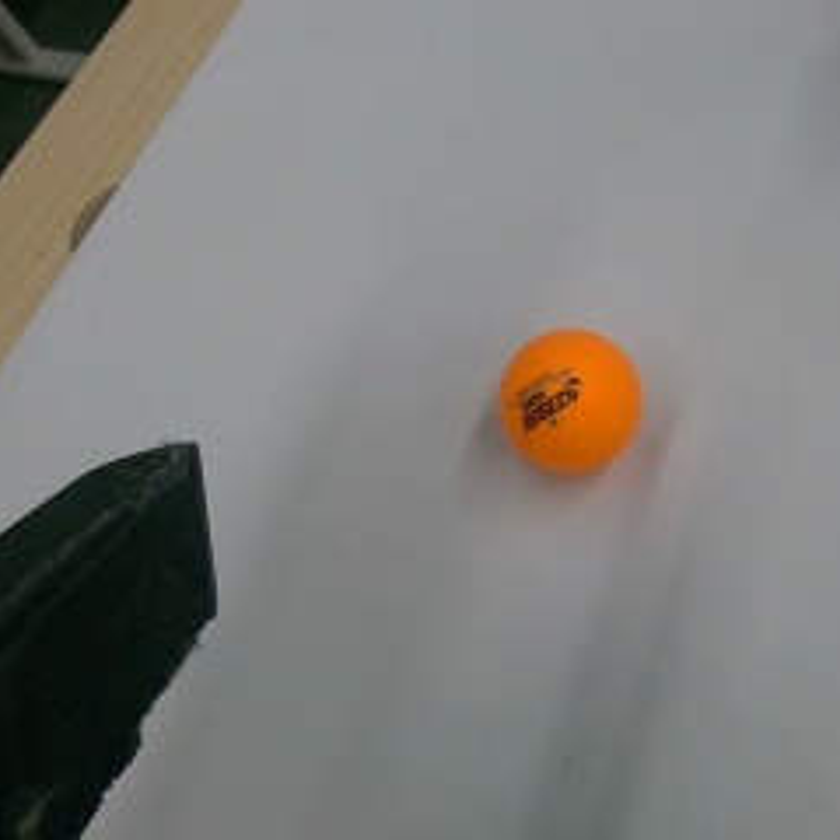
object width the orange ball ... 39mm
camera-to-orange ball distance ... 198mm
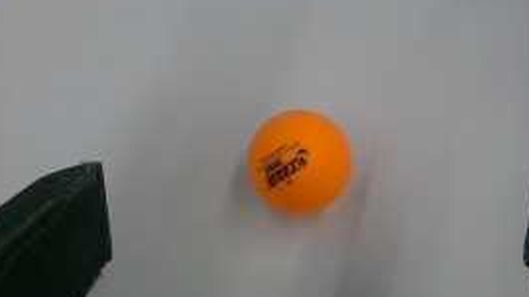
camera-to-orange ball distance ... 151mm
